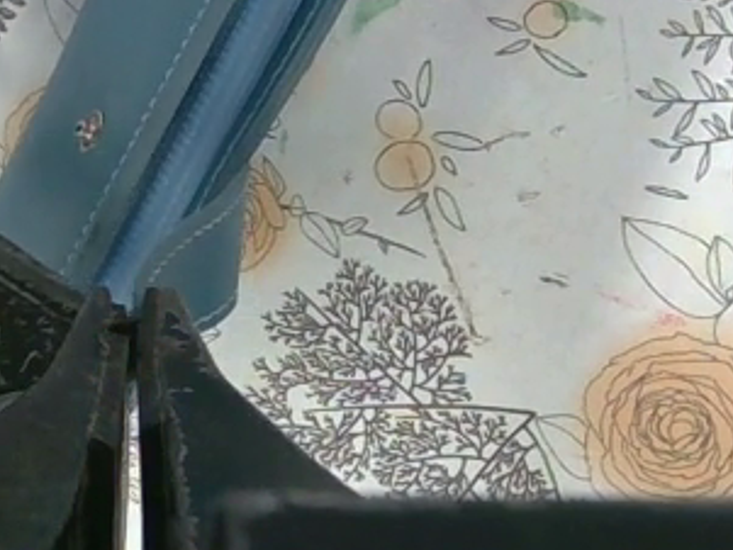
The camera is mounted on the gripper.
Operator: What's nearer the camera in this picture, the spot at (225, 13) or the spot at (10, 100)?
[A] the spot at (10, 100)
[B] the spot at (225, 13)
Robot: [B]
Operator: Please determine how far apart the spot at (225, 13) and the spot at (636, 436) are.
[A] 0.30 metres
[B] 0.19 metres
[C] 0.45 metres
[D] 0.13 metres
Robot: [D]
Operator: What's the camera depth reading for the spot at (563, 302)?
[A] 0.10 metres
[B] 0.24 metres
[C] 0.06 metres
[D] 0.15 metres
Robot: [B]
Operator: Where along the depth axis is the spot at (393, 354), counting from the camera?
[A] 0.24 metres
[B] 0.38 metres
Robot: [A]
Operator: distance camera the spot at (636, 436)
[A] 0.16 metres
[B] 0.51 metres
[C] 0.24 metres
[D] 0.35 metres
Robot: [C]
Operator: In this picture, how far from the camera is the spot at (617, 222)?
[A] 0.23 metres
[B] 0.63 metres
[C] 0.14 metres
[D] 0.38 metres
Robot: [A]
